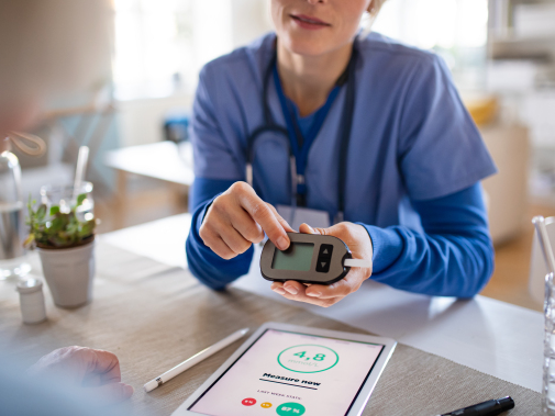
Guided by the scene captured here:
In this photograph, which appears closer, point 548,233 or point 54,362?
point 54,362

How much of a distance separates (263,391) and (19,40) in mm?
488

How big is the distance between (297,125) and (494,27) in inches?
158

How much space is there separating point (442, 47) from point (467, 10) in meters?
0.45

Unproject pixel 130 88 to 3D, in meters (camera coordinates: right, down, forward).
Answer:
(-1.47, -1.20, 5.34)

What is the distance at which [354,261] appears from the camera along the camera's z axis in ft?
2.21

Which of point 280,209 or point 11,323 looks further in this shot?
point 280,209

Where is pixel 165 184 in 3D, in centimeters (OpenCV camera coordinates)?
(-105, -22, 501)

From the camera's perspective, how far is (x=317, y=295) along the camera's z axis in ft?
2.24

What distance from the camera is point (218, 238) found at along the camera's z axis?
2.61ft

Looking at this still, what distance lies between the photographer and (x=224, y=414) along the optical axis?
610mm

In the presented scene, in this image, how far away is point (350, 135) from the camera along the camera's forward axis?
1131 mm

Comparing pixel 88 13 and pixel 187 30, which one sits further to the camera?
pixel 187 30

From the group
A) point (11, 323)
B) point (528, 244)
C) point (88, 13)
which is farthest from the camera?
point (528, 244)

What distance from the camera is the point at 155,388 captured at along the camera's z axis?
667 millimetres

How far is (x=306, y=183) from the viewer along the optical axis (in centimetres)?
117

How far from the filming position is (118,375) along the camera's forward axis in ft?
2.17

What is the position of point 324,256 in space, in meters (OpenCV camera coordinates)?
(0.06, 0.06, 0.68)

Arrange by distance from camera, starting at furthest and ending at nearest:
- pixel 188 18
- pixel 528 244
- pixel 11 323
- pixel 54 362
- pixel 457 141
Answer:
pixel 188 18, pixel 528 244, pixel 457 141, pixel 11 323, pixel 54 362

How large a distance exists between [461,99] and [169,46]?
16.1ft

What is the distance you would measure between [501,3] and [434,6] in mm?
1304

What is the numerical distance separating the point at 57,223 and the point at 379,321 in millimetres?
549

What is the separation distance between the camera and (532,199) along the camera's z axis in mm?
4218
